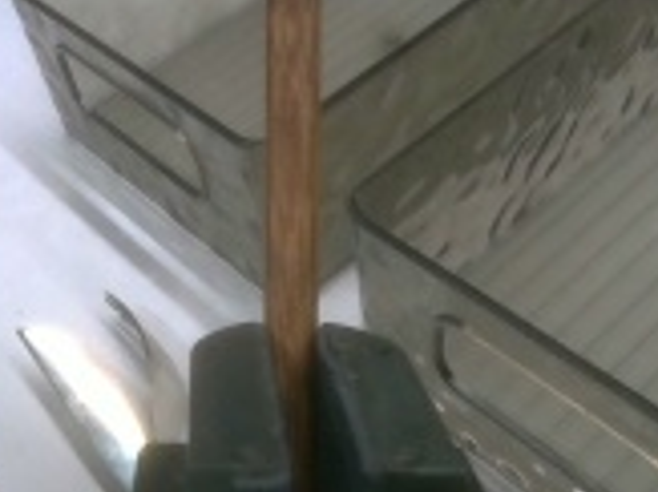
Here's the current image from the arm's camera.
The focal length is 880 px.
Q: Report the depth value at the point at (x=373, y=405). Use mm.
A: 80 mm
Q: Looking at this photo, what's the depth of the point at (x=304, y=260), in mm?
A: 94 mm
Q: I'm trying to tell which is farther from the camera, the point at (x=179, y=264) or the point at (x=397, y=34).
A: the point at (x=397, y=34)
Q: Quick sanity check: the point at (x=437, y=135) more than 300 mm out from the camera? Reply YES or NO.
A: NO
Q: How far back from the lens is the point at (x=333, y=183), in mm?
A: 280 mm
